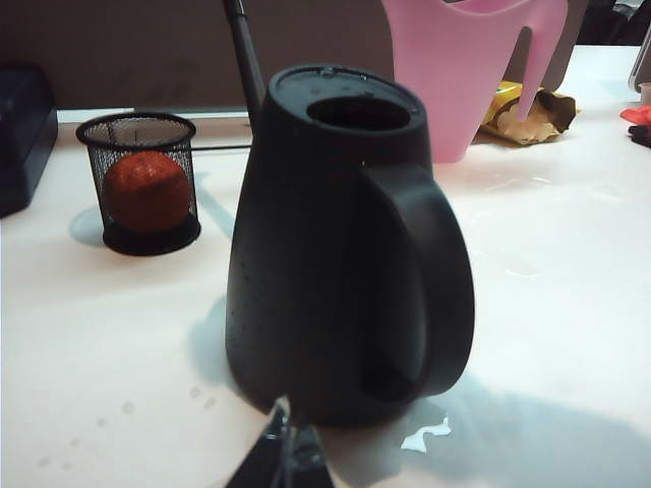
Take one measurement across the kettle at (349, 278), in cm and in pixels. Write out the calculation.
True span ≈ 20.2 cm
Edge pixels: (348, 67), (350, 425)
Span in the image = √((350 − 348)² + (425 − 67)²) = 358 px
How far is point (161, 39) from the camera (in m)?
0.64
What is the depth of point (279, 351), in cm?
24.6
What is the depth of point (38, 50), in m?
0.60
